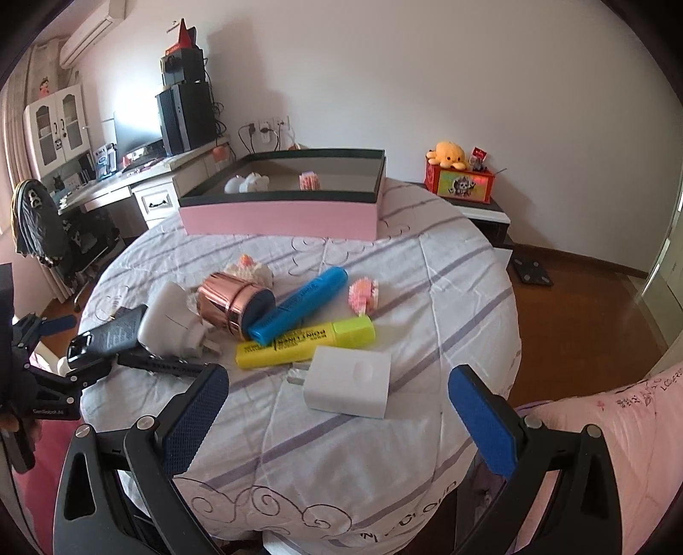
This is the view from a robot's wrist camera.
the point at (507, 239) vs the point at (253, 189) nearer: point at (253, 189)
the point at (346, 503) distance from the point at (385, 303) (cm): 16
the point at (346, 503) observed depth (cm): 11
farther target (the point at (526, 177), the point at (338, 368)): point at (526, 177)
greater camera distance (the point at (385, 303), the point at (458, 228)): point at (458, 228)
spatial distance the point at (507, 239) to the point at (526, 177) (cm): 49
